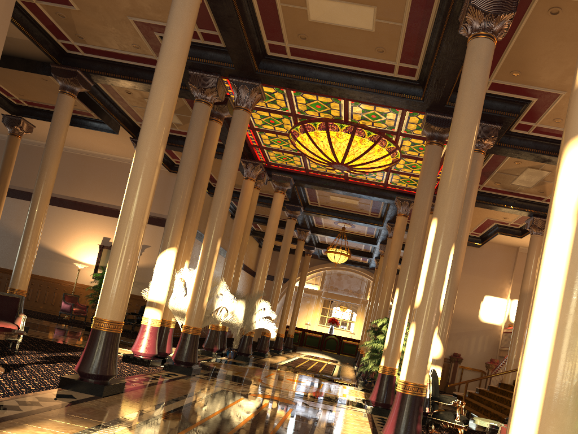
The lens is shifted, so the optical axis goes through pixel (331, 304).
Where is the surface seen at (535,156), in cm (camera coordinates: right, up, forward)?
(440, 317, 1051)

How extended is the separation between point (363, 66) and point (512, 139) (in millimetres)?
3644

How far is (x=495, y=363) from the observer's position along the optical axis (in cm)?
1591

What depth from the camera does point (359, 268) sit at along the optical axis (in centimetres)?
3129

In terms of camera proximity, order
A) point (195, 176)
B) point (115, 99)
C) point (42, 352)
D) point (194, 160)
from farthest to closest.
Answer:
1. point (115, 99)
2. point (195, 176)
3. point (194, 160)
4. point (42, 352)

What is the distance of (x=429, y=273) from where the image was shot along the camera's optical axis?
6.03 metres

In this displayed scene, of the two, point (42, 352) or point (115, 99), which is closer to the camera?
point (42, 352)

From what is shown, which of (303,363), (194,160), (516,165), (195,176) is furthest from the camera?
(303,363)

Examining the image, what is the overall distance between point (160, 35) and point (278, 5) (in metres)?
2.91

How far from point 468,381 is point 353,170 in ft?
20.2

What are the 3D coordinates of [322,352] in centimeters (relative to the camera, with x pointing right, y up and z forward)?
(-28, -269, 2735)

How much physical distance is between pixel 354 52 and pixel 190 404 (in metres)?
6.49

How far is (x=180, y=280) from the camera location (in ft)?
33.2

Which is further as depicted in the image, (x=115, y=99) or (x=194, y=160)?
(x=115, y=99)

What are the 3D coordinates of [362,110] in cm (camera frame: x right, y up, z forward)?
(70, 421, 1065)

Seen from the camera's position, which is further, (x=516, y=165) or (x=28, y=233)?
(x=516, y=165)

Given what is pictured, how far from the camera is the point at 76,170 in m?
18.6

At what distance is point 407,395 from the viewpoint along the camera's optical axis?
592 cm

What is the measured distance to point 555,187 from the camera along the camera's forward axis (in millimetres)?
2106

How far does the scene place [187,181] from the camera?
9787mm

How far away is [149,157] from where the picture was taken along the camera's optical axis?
20.6 feet

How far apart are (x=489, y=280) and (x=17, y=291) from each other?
1634 cm

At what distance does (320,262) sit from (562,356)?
30.0 m
